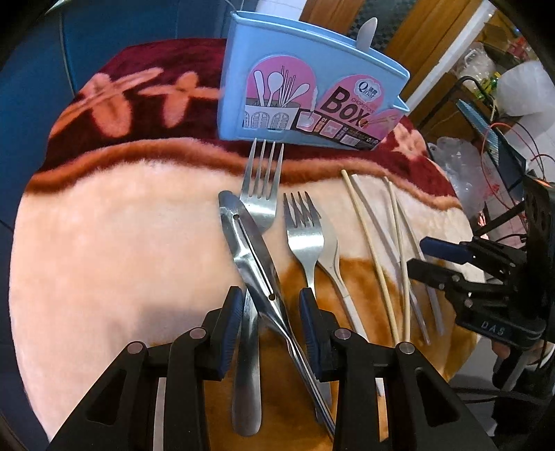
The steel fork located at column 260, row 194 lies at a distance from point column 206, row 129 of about 0.088 m.
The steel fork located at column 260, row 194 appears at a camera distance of 0.148 m.
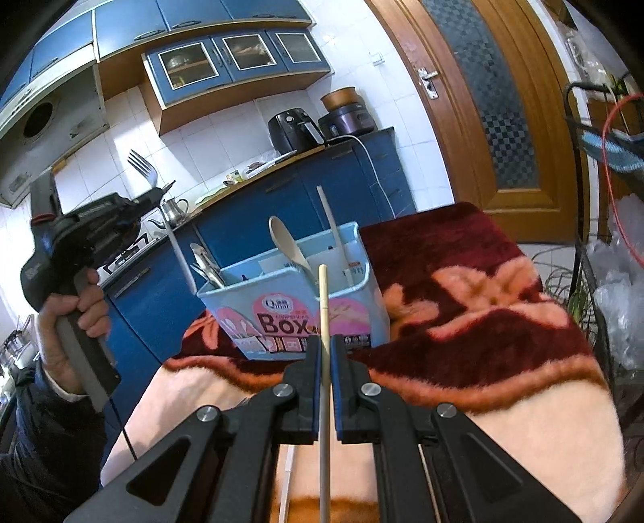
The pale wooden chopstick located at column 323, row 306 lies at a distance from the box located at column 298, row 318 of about 0.096 m.
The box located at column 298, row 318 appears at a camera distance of 0.231 m.
